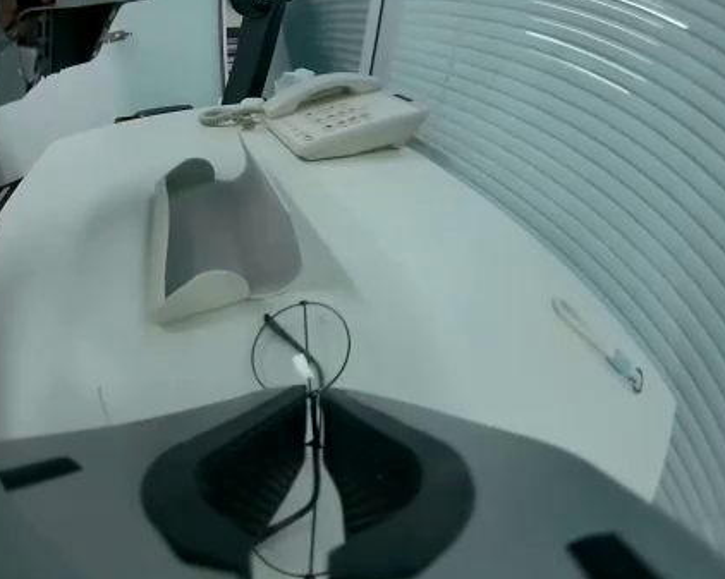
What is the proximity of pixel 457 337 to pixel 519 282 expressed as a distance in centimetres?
10.2

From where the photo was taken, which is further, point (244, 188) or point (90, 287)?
point (244, 188)

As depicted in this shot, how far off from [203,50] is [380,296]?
8.230ft

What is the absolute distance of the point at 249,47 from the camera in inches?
18.89

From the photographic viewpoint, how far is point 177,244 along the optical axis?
0.575 feet

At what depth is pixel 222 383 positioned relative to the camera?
127mm

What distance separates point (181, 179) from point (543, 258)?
0.39m

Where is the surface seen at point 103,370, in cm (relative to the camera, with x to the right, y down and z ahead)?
(-14.8, 5.3, 10.7)

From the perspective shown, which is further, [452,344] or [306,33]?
[306,33]

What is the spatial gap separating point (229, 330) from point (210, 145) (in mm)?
289

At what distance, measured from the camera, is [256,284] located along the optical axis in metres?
0.17

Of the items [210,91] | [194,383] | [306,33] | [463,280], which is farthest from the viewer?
[210,91]

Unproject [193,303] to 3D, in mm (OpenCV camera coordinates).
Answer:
(-101, 10, 136)

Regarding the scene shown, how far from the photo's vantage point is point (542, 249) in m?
0.28

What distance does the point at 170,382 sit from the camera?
0.387 ft

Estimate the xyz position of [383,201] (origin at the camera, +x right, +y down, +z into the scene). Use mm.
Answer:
(24, -91, 263)

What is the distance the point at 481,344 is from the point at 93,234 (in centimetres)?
33.4

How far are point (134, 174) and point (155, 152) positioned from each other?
63mm

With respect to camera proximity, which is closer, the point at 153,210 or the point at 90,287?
the point at 90,287

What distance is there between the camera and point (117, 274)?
144 mm

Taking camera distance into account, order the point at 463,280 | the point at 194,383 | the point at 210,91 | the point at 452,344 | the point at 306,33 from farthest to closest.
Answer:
1. the point at 210,91
2. the point at 306,33
3. the point at 463,280
4. the point at 452,344
5. the point at 194,383

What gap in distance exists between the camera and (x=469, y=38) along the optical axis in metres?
0.26

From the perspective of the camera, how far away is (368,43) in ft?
1.24
